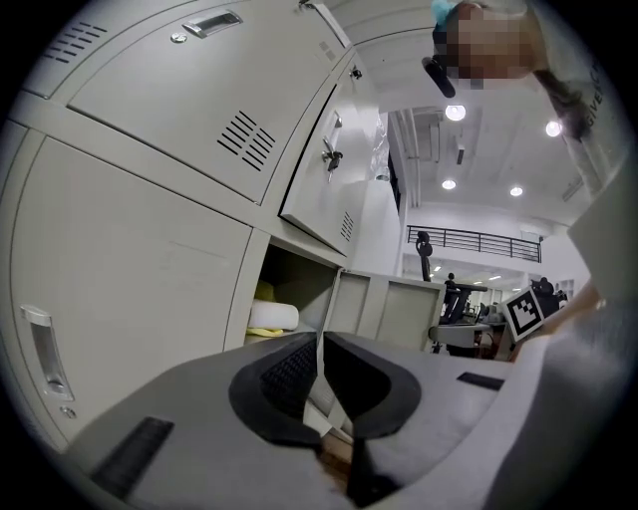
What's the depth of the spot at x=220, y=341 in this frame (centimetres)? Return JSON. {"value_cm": 16}
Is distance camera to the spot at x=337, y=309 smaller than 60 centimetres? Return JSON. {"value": true}
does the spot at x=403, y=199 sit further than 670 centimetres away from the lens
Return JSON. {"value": false}
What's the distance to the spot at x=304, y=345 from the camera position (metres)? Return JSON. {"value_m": 0.09}
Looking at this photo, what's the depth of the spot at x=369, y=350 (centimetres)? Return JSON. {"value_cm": 7}
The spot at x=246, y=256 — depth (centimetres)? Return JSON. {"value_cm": 18}
